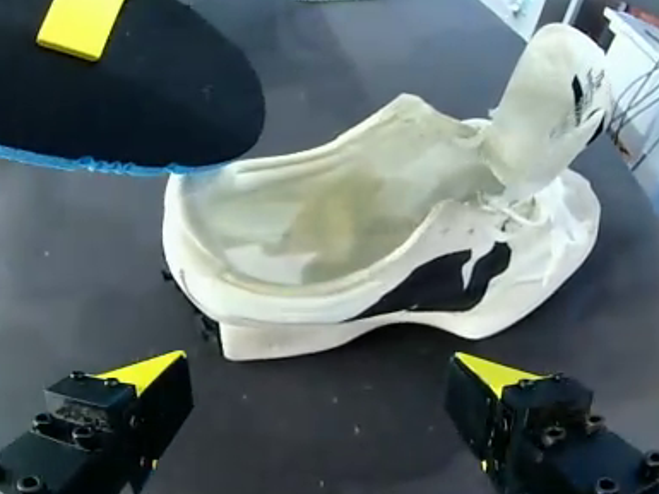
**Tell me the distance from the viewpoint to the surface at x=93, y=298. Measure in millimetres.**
221 millimetres or so.

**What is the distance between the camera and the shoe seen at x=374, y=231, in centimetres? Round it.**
The depth is 21 centimetres.

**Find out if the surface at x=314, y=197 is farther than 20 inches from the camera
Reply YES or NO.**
NO

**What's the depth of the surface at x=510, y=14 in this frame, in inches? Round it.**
That's 79 inches.

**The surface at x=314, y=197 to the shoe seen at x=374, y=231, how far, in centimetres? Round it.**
I'd say 4 centimetres.

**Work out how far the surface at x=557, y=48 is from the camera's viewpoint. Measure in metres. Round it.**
The camera is 0.11 metres from the surface at x=557, y=48.

